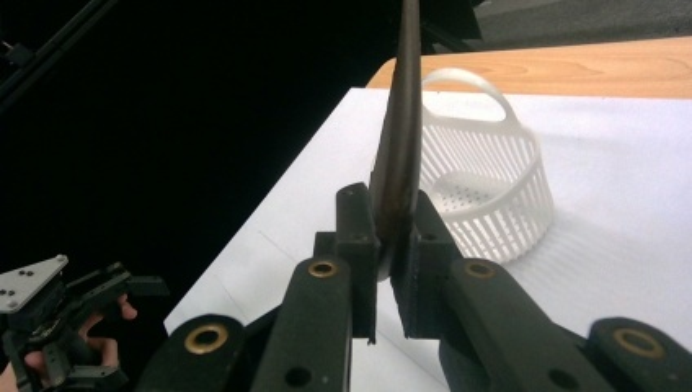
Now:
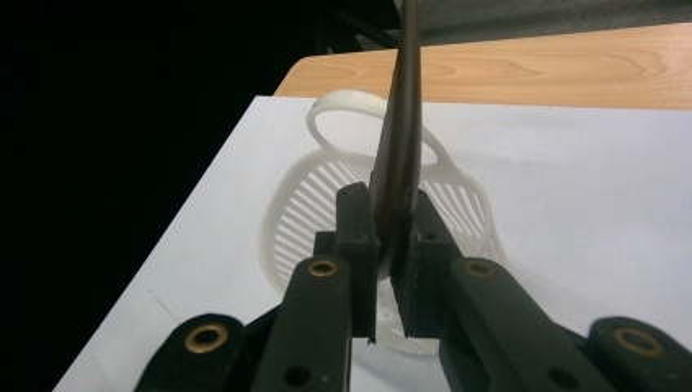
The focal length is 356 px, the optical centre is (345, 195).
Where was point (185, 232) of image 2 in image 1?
[289, 190]
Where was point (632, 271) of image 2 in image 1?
[651, 213]
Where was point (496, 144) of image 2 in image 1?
[556, 125]
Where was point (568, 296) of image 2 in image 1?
[599, 230]
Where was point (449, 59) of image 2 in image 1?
[523, 61]
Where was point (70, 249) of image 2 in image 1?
[178, 210]
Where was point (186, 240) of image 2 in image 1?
[290, 196]
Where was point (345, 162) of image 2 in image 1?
[435, 126]
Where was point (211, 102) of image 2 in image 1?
[299, 97]
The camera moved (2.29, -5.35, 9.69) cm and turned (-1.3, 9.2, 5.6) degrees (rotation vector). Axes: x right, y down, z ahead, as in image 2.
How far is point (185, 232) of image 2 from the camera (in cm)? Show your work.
In image 1: (289, 190)
Lens distortion: small
With the camera's turn undone = (289, 190) rotated by (1.3, -9.2, -5.6) degrees = (228, 190)
Disparity in x = 228 - 185 = 43 px
Pixels from centre = 228 - 345 = -117 px
Depth = (focal length · move right - pixels from centre · move ahead) / disparity = (356 · 2.29 - (-117) · 9.69) / 43 = (815.24 - (-1133.73)) / 43 = 1948.97 / 43 = 45.3 cm
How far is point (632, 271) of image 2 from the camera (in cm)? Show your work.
In image 1: (651, 213)
Lens distortion: small
With the camera's turn undone = (651, 213) rotated by (1.3, -9.2, -5.6) degrees = (563, 179)
Disparity in y = 179 - 271 = -92 px
Pixels from centre = 179 - 195 = -16 px
Depth = (focal length · move down - pixels from centre · move ahead) / disparity = (356 · (-5.35) - (-16) · 9.69) / (-92) = (-1904.6 - (-155.04)) / (-92) = -1749.56 / (-92) = 19.0 cm
